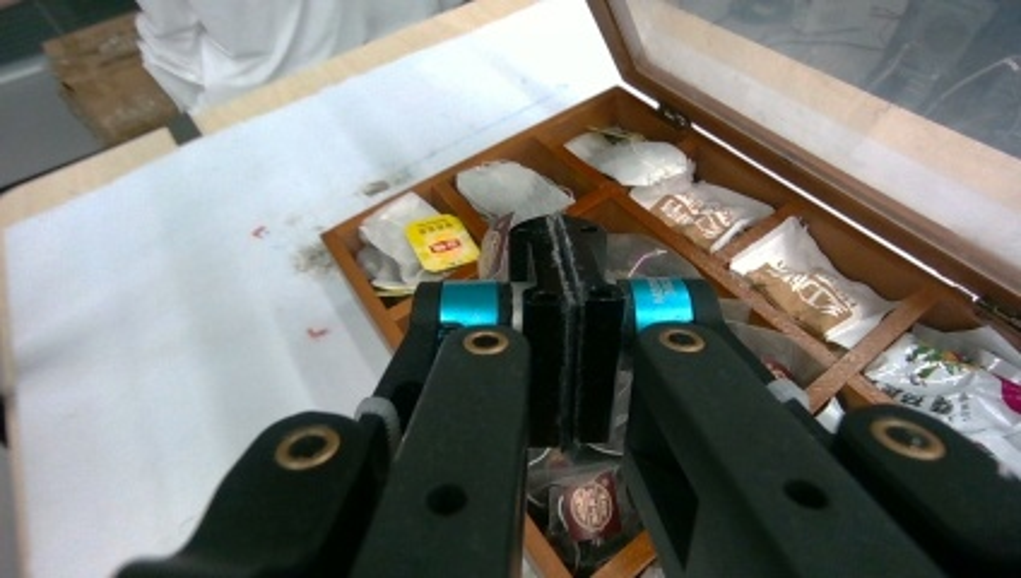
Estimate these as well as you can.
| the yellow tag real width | 2.6 centimeters |
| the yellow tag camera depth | 24.5 centimeters |
